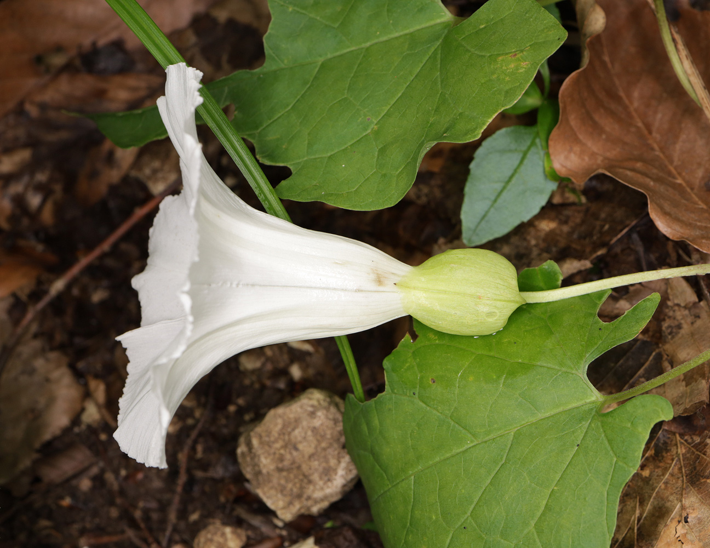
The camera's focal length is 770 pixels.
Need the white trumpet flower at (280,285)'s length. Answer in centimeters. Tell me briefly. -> About 10.1 cm, I think.
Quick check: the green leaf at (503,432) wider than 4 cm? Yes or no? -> Yes.
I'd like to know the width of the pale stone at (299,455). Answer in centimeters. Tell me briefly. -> I'd put it at 2.9 cm.
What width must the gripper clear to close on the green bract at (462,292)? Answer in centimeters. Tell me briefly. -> Best guess: 1.6 cm.
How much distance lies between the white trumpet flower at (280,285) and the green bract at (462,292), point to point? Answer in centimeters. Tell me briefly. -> They're about 3.3 cm apart.
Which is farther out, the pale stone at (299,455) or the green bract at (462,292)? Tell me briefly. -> The pale stone is the farther one.
